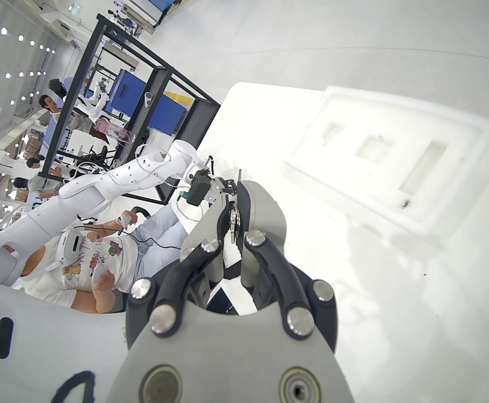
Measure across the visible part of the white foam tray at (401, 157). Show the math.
True size ≈ 20.8 cm
Opposite edges: (358, 202), (415, 99)
Size in pixels = √((415 - 358)² + (202 - 99)²) = 118 px
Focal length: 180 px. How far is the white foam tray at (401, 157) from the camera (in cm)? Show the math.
Distance from the camera = focal length · true size / size in pixels = 180 · 20.8 / 118 = 31.7 cm
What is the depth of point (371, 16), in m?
1.00
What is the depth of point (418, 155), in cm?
28.8
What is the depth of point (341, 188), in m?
0.35
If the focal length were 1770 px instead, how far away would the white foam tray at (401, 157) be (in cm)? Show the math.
Distance from the camera = focal length · true size / size in pixels = 1770 · 20.8 / 118 = 312.0 cm
